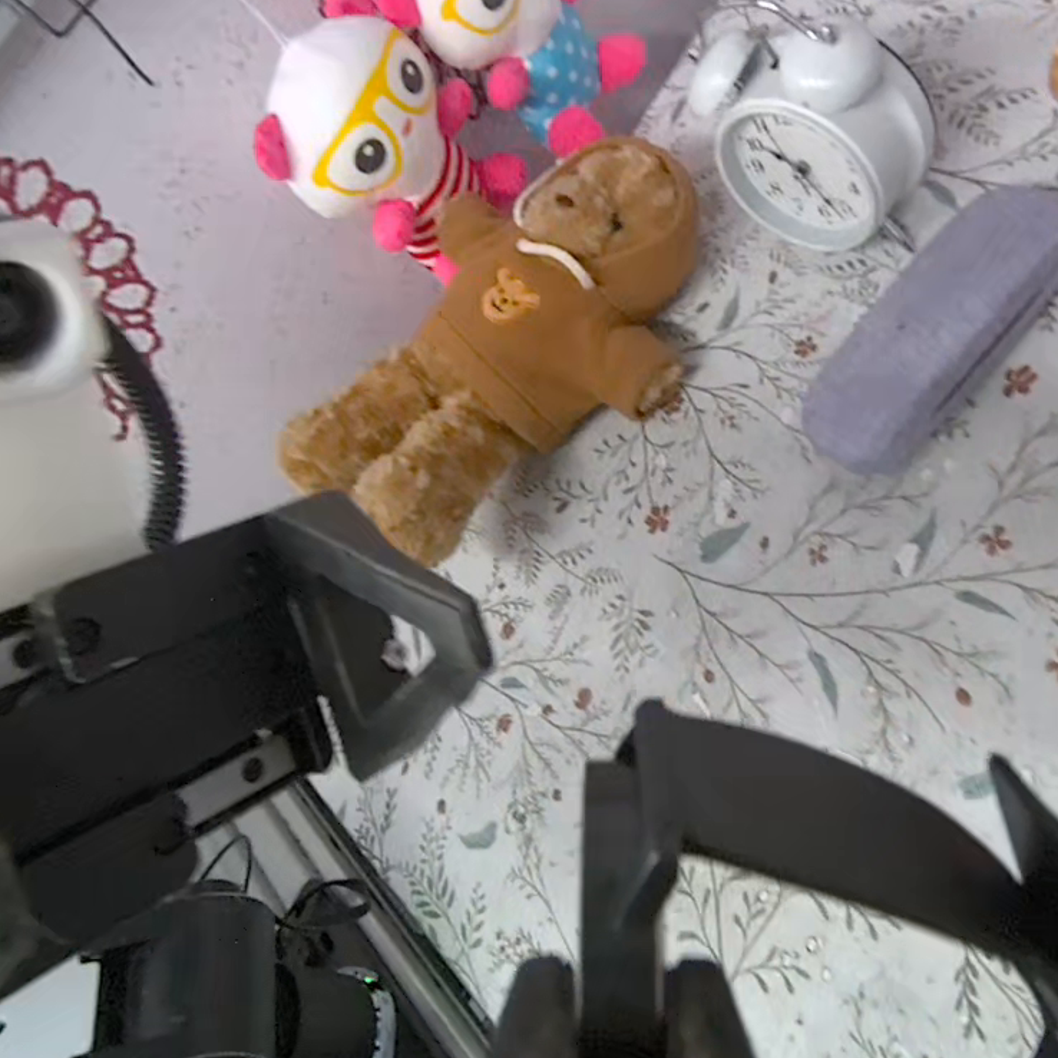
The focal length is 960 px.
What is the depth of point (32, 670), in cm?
18.9
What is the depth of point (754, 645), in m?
0.48
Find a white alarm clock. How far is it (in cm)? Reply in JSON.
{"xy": [817, 103], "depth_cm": 46.9}
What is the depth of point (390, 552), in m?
0.22
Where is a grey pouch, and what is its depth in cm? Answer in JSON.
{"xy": [989, 270], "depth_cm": 45.5}
